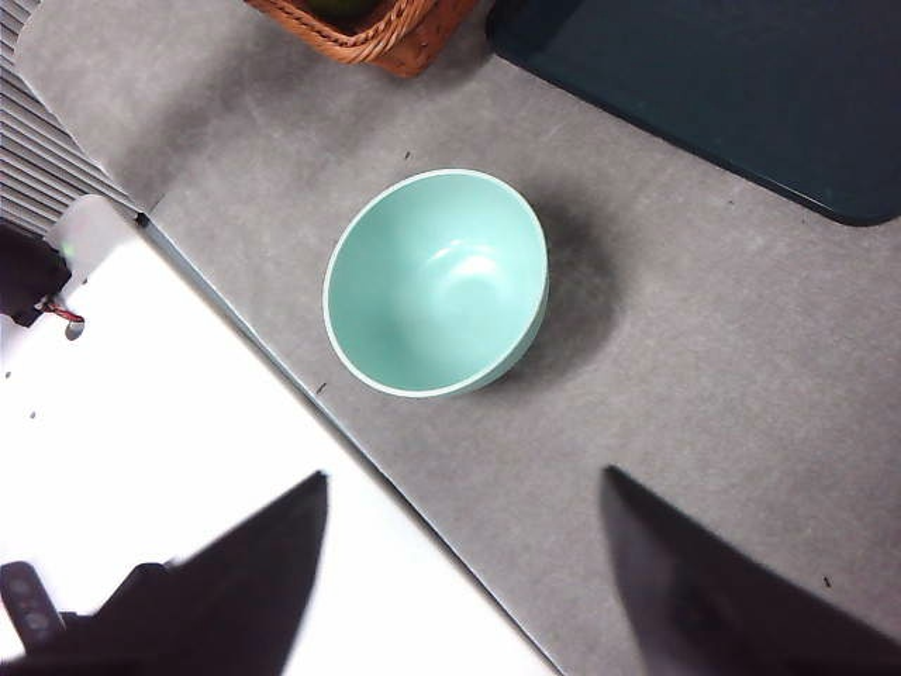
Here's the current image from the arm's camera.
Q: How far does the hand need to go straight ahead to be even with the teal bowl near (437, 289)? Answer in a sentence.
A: The gripper's remaining advance to be level with the teal bowl near (437, 289) is 25.0cm.
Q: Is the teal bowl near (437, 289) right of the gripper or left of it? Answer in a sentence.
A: Compared with the jaws, the teal bowl near (437, 289) is off to the left.
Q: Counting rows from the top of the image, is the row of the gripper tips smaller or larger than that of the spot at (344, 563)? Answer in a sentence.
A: The row number is smaller for the gripper tips.
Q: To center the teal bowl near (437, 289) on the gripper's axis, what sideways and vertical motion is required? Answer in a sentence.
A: It's 1.5cm to the left and 3.6cm down in the gripper's frame.
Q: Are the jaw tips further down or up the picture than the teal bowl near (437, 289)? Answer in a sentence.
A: The jaw tips are further down in the picture.
